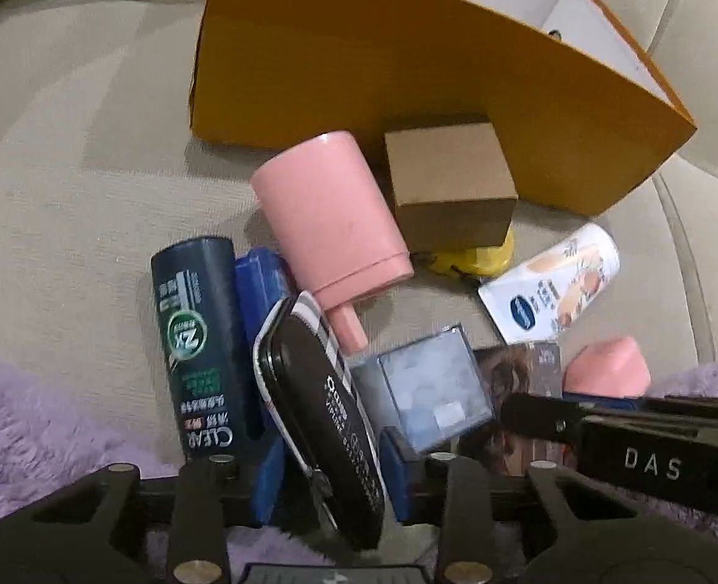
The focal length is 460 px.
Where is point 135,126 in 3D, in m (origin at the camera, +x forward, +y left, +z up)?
(0.233, 0.128, 0.099)

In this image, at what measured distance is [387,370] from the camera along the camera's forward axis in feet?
0.58

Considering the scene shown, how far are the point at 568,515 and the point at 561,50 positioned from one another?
21.4cm

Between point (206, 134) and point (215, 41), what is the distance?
0.06 meters

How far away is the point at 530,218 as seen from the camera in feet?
0.98

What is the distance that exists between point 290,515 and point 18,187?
216 millimetres

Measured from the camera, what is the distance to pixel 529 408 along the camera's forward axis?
6.50 inches

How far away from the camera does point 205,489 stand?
82 millimetres

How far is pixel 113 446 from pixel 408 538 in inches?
5.13

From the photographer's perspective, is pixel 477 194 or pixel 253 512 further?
pixel 477 194

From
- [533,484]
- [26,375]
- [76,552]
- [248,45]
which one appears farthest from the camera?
[248,45]

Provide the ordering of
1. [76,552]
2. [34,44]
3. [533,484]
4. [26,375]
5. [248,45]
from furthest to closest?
[34,44] → [248,45] → [26,375] → [533,484] → [76,552]

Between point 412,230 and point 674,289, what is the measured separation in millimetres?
282

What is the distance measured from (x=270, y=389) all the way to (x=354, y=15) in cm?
16.3

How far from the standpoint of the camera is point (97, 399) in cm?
16.3

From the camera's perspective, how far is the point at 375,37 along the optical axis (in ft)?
0.62

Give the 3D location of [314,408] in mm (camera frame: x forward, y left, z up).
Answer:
(125, 12, -33)

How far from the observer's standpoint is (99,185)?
8.22 inches

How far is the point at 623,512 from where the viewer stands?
0.07 m

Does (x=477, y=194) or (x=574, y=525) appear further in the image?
(x=477, y=194)

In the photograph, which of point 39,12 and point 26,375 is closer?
point 26,375

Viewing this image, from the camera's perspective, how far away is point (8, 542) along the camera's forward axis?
0.161 feet

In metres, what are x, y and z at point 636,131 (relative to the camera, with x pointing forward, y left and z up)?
(0.239, -0.175, 0.104)
